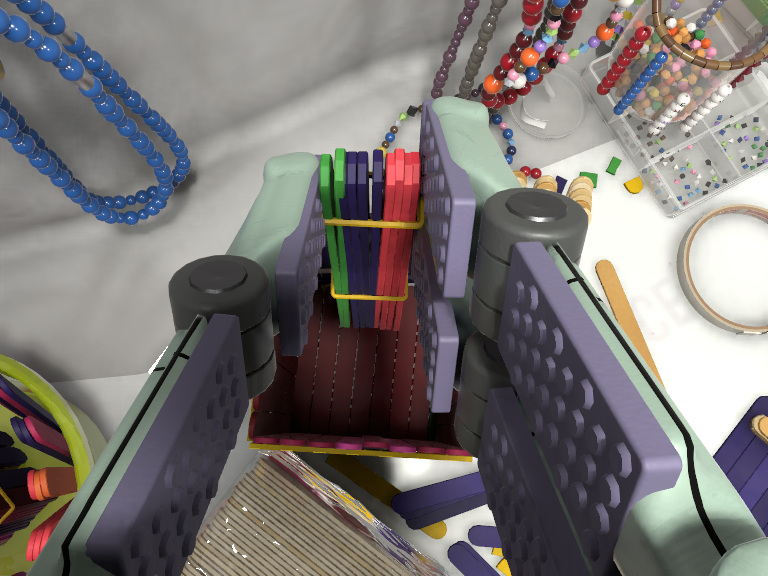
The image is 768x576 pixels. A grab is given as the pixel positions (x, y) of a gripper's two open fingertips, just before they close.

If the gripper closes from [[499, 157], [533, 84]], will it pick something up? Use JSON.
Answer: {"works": true}

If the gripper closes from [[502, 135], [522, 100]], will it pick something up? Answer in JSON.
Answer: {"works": true}

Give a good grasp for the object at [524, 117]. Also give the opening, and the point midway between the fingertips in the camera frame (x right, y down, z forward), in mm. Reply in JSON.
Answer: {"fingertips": [[509, 144], [532, 100]], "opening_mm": 31, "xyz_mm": [80, -96, 370]}

